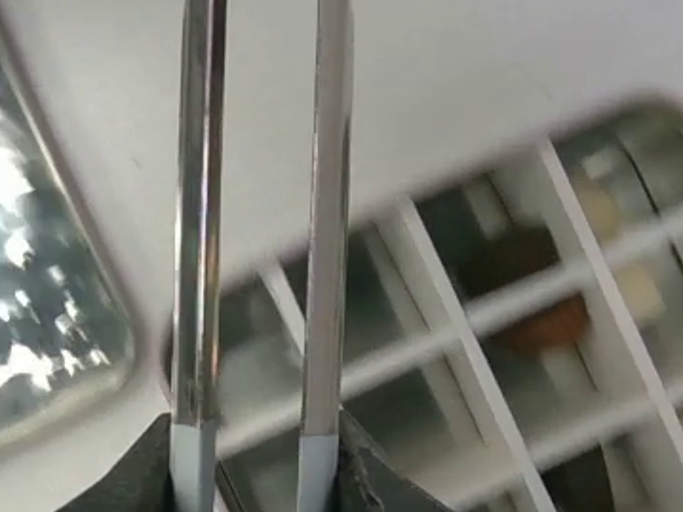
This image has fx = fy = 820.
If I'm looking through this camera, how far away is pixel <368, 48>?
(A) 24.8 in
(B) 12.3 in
B
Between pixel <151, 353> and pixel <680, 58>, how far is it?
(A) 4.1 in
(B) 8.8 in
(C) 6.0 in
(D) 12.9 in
B
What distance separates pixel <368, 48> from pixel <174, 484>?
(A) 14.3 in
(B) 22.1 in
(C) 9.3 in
C
